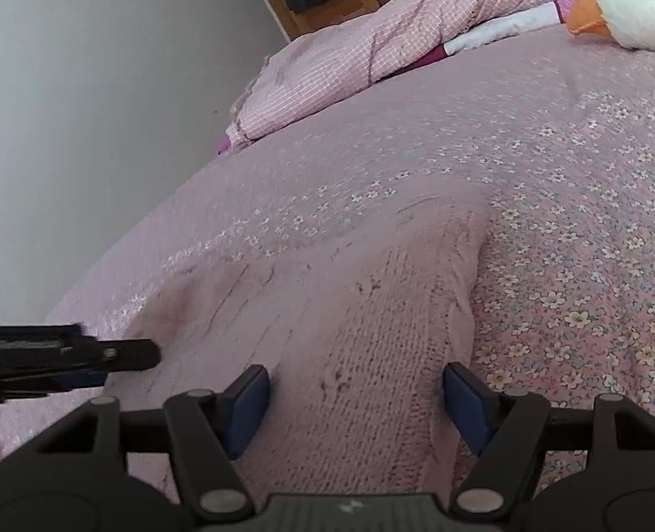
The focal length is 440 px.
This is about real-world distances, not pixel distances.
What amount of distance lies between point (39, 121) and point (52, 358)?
203.8cm

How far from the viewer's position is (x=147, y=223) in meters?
0.924

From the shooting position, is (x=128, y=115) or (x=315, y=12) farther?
(x=315, y=12)

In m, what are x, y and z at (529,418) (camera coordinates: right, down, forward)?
(0.041, 0.031, 0.079)

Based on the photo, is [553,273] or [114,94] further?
[114,94]

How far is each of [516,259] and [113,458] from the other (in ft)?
0.750

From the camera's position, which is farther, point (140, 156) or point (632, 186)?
point (140, 156)

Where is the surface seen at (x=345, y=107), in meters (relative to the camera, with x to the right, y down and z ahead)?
(0.036, -0.340, 0.896)

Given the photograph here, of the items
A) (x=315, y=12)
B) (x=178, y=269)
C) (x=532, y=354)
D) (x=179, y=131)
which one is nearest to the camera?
(x=532, y=354)

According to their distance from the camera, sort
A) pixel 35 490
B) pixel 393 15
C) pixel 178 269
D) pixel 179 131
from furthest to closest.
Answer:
pixel 179 131 → pixel 393 15 → pixel 178 269 → pixel 35 490

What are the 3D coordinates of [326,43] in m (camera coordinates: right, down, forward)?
(-0.011, -0.616, 1.106)

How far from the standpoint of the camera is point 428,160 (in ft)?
1.382

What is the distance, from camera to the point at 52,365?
0.631ft

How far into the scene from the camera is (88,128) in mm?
1881

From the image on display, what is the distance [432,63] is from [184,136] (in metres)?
1.805

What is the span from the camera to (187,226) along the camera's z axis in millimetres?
696

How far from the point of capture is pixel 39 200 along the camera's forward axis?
1637mm

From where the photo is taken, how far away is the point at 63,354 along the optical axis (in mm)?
198

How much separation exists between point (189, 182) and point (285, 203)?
67.2 cm

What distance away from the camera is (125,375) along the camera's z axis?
0.230 metres

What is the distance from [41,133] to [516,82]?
6.571ft

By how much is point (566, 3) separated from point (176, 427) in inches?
41.90

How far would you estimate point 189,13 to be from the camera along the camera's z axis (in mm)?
2497
